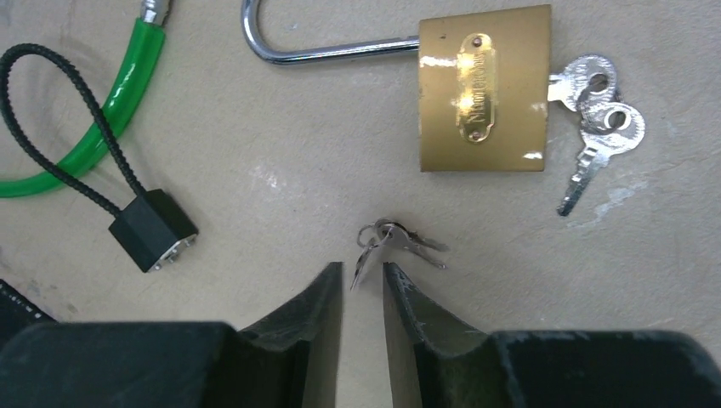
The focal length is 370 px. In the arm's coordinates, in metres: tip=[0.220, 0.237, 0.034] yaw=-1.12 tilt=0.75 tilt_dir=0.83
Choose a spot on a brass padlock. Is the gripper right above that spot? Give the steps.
Brass padlock: pixel (482, 100)
Going straight down, the gripper lands at: (379, 259)
Gap right in the picture ~ 0.043 m
Gap up in the picture ~ 0.067 m
Picture right, in the arm's axes = (cos(yaw), sin(yaw)) = (cos(-1.12), sin(-1.12)) = (0.436, -0.900)
Picture up, in the arm's axes = (-sin(yaw), cos(yaw)) = (0.900, 0.436)
Move = gap right * picture right + gap up * picture up = 0.043 * (0.436, -0.900) + 0.067 * (0.900, 0.436) = (0.079, -0.009) m
Target = tip + move = (0.220, 0.237) + (0.079, -0.009) = (0.299, 0.228) m
Distance to move = sqrt(0.079**2 + (-0.009)**2) = 0.080 m
Lined up (within 0.02 m)? 0.080 >= 0.02, so no
